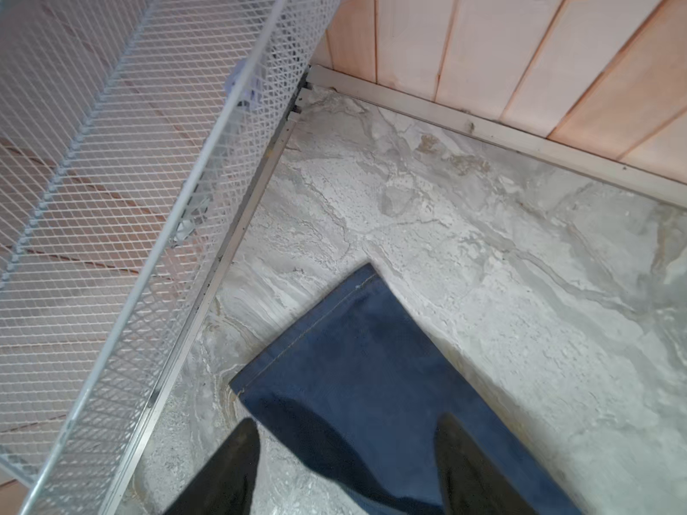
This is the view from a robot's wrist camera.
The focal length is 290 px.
What's the range from the camera to the surface at (372, 309) (cm)? -> 26.4
distance camera the surface at (599, 271)
Answer in cm. -> 24.1
The surface at (419, 31) and the surface at (321, 197): how much farther off is the second one (cm)? -> 5.8
Find the depth of the surface at (535, 135). Answer in cm. -> 27.2
Say the depth of the surface at (368, 179). Answer in cm. -> 28.8
Tell me how far into the scene the surface at (298, 301) sits, measured from the camera. Answer in cm. -> 27.8
How distant is the surface at (321, 197) from the surface at (419, 31) (cm)? -> 15.2
